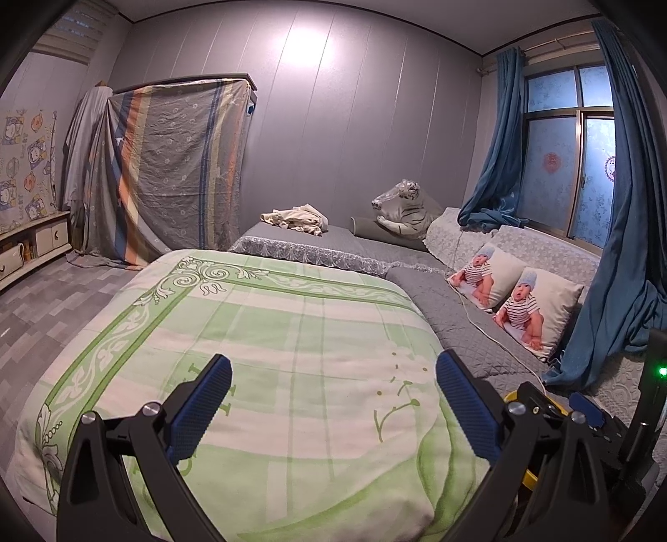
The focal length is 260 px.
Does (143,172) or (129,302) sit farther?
(143,172)

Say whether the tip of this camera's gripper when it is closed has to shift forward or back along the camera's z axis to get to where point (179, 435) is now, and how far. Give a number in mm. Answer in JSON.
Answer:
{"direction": "back", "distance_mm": 67}

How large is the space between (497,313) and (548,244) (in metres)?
0.562

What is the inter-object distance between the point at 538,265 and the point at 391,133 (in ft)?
5.939

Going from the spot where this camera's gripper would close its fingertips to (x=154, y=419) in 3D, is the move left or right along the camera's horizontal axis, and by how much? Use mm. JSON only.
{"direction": "left", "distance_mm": 58}

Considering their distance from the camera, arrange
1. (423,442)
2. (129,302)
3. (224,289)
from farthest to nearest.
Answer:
(224,289)
(129,302)
(423,442)

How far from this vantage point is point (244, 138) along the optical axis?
1.860m

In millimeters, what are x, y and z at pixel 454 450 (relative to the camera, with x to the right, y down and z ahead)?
(155, 215, 252)

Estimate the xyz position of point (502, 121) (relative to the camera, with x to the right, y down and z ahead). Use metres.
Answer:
(1.373, -1.323, 1.431)

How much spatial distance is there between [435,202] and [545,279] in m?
1.568

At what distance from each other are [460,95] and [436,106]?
0.397m

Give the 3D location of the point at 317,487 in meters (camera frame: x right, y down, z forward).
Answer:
(-0.016, 0.204, 0.198)

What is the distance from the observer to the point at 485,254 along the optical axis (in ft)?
4.410

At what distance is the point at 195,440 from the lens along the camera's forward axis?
72 mm

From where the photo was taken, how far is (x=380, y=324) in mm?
542

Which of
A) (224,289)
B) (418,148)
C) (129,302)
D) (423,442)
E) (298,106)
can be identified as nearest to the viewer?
(423,442)

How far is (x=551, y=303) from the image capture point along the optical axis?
0.822 metres

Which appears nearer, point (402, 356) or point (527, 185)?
point (402, 356)

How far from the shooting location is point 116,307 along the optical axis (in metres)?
0.377

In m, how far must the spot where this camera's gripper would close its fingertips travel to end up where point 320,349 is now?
0.315

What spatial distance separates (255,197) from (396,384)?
2.286 meters

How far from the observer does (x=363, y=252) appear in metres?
1.707

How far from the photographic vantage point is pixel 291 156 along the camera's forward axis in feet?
7.078

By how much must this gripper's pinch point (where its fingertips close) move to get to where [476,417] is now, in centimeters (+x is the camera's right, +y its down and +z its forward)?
(5.2, 1.3, -5.8)

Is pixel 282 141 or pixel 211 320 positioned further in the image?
pixel 282 141

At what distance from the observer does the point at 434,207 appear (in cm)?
229.2

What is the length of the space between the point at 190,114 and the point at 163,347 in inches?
79.19
